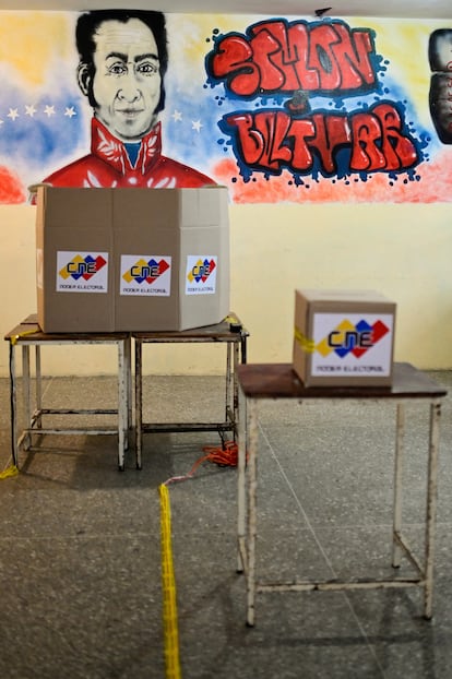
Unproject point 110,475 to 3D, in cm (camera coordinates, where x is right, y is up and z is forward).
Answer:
(-49, -58, 354)

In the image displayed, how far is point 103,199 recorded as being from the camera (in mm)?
3432

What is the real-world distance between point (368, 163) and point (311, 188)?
1.33 ft

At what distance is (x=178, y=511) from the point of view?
312cm

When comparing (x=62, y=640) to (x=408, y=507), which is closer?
(x=62, y=640)

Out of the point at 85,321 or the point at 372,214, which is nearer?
the point at 85,321

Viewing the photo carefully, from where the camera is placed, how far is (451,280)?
5629 millimetres

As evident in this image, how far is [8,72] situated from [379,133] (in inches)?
93.8

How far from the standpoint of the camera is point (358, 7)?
5004mm

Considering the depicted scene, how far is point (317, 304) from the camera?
221cm

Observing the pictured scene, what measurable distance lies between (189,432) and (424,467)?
118cm

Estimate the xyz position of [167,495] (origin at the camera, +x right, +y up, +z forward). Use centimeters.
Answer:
(-23, -62, 329)

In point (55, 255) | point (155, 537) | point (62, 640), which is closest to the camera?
point (62, 640)

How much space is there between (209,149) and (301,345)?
3249 millimetres

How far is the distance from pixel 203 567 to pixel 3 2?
3.72 metres

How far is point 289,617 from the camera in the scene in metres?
2.32

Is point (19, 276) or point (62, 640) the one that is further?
point (19, 276)

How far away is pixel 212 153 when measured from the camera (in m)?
5.30

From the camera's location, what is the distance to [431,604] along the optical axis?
2334 millimetres

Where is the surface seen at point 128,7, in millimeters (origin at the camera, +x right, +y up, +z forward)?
(-598, 2036, 5059)

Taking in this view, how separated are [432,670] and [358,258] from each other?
3.75m

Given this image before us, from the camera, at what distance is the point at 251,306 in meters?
5.52

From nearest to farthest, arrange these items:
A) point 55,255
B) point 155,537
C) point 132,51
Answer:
point 155,537 < point 55,255 < point 132,51
